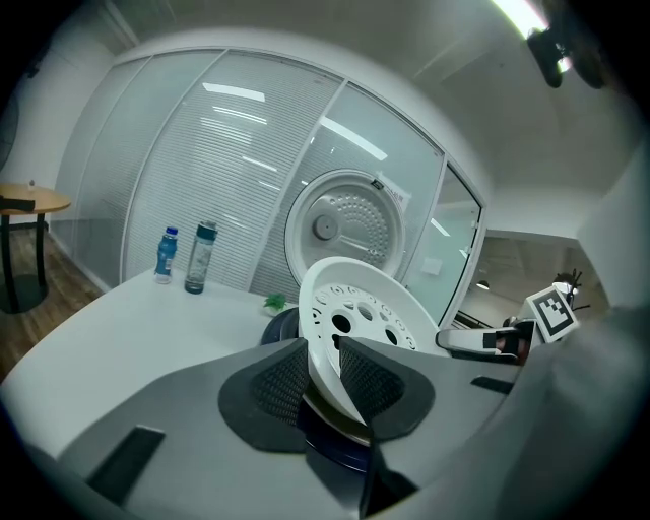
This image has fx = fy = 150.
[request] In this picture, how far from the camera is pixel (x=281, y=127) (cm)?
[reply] About 78.1 cm.
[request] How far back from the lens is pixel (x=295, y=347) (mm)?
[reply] Maybe 90 mm.
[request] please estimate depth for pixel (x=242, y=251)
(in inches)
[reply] That's 34.5 in.
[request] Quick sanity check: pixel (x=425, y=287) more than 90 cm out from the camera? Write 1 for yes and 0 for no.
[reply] 1
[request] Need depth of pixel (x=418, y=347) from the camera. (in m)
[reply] That's 0.186 m.
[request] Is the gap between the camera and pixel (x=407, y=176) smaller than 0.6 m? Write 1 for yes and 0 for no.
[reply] 0
